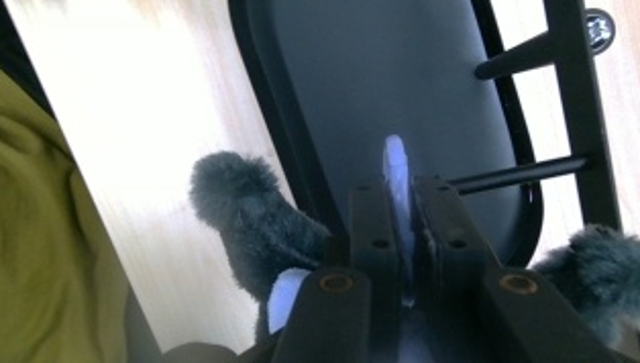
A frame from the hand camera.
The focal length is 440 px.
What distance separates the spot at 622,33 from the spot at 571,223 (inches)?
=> 5.0 inches.
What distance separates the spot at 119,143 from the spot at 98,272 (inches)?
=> 6.3 inches.
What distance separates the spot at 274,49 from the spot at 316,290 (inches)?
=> 10.4 inches.
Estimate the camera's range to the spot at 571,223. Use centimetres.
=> 29.0 centimetres.
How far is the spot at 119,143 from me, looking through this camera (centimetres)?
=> 34.9 centimetres.
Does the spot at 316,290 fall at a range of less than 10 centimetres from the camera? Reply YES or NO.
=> YES.
